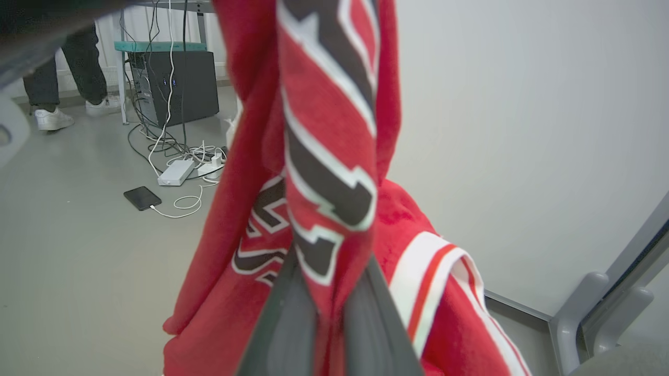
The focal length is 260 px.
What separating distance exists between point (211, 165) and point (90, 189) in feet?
1.577

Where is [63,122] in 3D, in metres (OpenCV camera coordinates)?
(-1.723, -0.412, 1.564)

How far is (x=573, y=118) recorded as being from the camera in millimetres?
439

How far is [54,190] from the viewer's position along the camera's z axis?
100.3 centimetres

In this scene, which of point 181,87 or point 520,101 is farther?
point 181,87

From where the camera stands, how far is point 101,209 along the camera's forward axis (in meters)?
0.921

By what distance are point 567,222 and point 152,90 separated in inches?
79.54

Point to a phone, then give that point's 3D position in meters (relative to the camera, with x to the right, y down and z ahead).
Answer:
(142, 198), at (-0.748, 0.047, 0.996)

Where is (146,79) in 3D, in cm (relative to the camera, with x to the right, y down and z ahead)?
(-112.2, -65.3, 151.1)

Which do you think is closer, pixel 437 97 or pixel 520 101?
pixel 520 101

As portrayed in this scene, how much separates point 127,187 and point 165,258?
1.712 ft

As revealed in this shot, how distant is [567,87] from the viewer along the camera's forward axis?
1.401 ft

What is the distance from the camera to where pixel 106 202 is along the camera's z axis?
95.5cm

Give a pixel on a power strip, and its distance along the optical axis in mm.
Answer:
(177, 172), 1150 mm

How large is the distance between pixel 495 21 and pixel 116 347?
0.995m

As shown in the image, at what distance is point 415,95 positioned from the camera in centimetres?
56.0

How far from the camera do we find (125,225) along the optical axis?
0.857 metres

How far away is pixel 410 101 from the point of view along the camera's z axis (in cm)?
56.9
